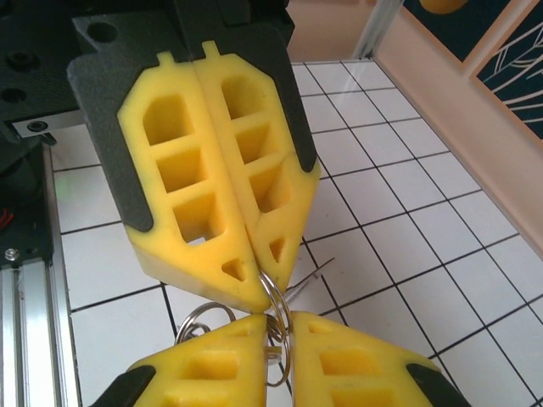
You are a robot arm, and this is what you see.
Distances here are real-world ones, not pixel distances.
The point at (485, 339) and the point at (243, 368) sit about 52.2 cm from each other.
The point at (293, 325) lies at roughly 8.2 cm from the camera.
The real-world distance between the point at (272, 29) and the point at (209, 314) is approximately 35.8 cm.
